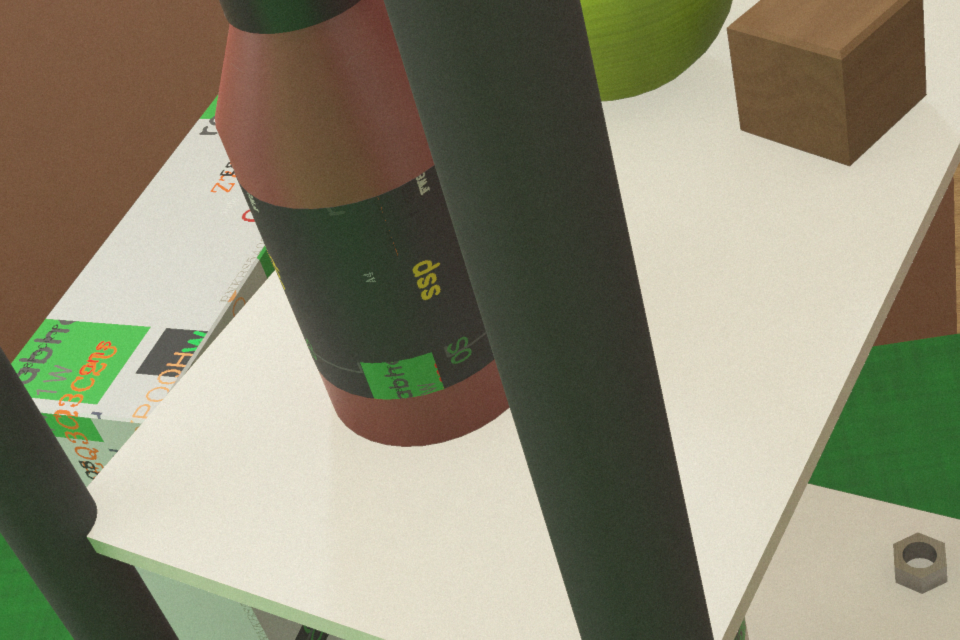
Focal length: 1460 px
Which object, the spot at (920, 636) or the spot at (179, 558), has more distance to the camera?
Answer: the spot at (920, 636)
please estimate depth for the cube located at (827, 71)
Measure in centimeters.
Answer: It's 33.8 cm away.
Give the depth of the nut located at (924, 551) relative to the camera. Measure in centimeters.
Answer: Close to 56.7 cm.
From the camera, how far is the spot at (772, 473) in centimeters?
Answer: Close to 28.9 cm.
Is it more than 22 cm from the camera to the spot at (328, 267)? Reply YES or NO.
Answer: YES.
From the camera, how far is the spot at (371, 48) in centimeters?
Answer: Somewhere near 26.5 cm.
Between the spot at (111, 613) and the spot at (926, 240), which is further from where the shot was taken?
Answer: Probably the spot at (926, 240).
